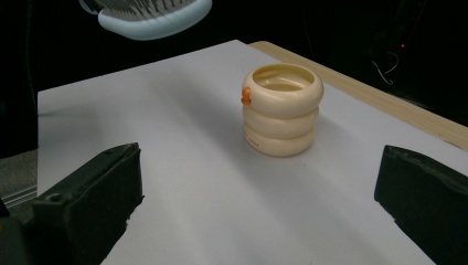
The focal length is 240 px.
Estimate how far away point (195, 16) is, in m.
0.17
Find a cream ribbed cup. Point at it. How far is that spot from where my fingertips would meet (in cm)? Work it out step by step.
Where the fingertips would meet: pixel (252, 146), depth ≈ 11.2 cm
Cream ribbed cup: pixel (283, 109), depth ≈ 27.7 cm
Ahead = object depth - fingertip depth = 27.7 - 11.2 = 16.5 cm
Right of the fingertips ≈ 4.8 cm
Down from the fingertips ≈ -3.3 cm
Straight-line distance = √(ahead² + right² + down²) = √(16.5² + 4.8² + (-3.3)²) = 17.5 cm
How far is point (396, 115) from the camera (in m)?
0.42
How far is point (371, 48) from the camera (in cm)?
134.3
